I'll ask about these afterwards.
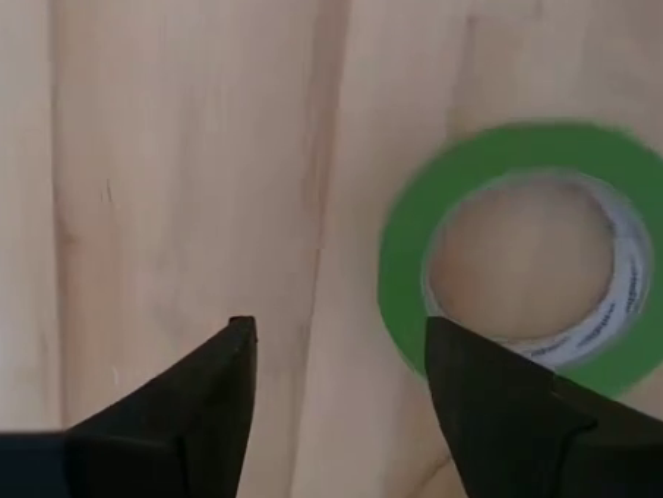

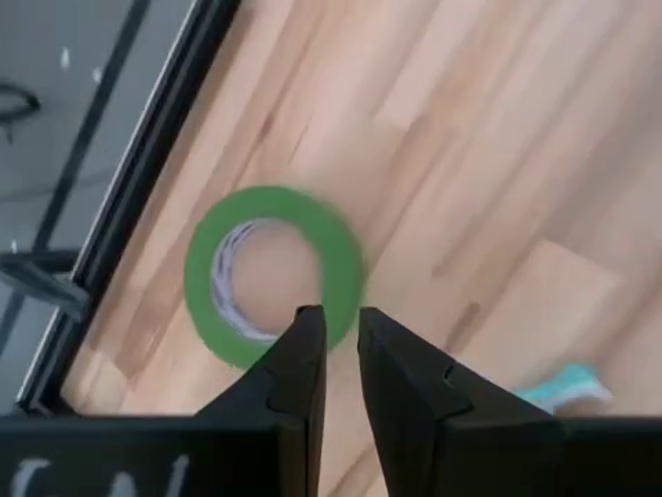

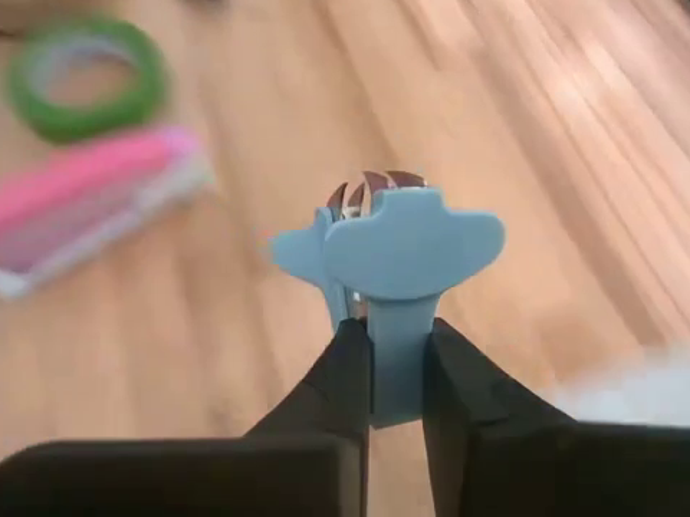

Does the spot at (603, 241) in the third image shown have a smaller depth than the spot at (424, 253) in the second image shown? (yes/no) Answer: No.
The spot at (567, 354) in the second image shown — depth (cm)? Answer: 25.1 centimeters.
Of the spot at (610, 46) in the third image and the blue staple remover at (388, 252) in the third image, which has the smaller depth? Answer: The blue staple remover at (388, 252) in the third image.
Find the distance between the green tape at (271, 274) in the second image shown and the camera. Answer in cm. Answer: 30.9 centimeters.
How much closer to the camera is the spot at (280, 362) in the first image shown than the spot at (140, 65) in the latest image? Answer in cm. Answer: 14.4 centimeters.
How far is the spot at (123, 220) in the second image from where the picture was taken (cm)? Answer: 33.8 centimeters.
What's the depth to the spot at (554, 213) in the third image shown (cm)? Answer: 37.8 centimeters.
